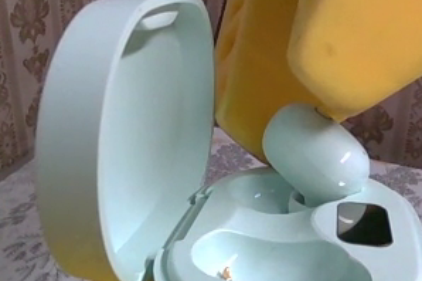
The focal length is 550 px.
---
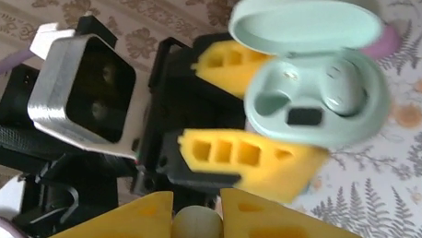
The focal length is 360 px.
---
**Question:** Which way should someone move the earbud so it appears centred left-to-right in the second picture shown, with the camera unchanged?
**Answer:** left

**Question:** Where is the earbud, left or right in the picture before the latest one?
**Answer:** right

